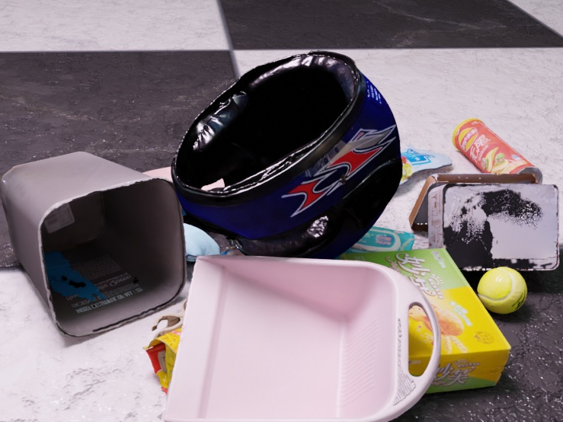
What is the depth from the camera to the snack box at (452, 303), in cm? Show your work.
Edge pixels: (341, 257), (497, 381)
True span across the view ~ 26.0 cm
Apparent span = sqrt((497 - 341)**2 + (381 - 257)**2) = 199 px
Focal length ~ 700 px
Distance = focal length * true span / apparent span = 700 * 26.0 / 199 = 91.5 cm
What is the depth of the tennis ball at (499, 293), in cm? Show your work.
Edge pixels: (476, 290), (527, 290)
True span across the view ~ 7.2 cm
Apparent span = 527 - 476 = 51 px
Distance = focal length * true span / apparent span = 700 * 7.2 / 51 = 98.8 cm
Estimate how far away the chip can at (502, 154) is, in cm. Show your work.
Edge pixels: (464, 120), (539, 183)
True span across the view ~ 18.5 cm
Apparent span = sqrt((539 - 464)**2 + (183 - 120)**2) = 98 px
Distance = focal length * true span / apparent span = 700 * 18.5 / 98 = 132.1 cm
